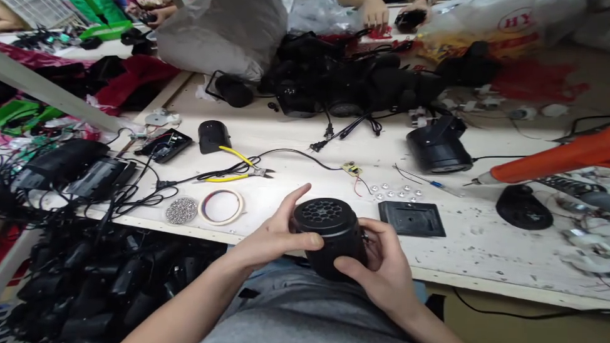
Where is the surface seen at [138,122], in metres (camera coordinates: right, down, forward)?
(-0.460, -0.179, 0.454)

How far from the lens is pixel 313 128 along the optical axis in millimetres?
482

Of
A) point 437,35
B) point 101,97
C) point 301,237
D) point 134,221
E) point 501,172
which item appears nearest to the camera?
point 301,237

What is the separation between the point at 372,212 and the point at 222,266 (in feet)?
0.909

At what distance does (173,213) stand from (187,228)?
51 millimetres

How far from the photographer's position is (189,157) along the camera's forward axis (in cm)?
43.9

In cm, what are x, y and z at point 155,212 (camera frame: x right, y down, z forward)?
(-31.0, 11.2, 37.4)

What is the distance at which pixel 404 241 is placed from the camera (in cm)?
38.1

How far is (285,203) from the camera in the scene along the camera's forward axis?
29.3 centimetres

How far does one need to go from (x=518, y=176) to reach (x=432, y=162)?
0.105 m

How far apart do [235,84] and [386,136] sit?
427mm

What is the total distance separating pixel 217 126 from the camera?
451mm

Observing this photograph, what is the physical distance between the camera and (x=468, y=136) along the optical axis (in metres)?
0.475

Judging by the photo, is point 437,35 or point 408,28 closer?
point 437,35

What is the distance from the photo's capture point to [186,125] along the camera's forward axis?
47.7 cm

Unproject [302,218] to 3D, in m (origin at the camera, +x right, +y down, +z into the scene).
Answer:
(-0.006, 0.072, 0.246)

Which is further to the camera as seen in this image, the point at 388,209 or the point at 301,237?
the point at 388,209

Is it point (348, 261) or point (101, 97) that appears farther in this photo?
point (101, 97)

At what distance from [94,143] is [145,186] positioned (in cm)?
16.9

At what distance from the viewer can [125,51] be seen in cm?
68.1

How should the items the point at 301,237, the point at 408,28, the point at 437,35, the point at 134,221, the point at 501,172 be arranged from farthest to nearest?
the point at 408,28
the point at 437,35
the point at 134,221
the point at 501,172
the point at 301,237

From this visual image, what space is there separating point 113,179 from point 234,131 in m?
0.307

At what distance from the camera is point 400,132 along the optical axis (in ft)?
1.572
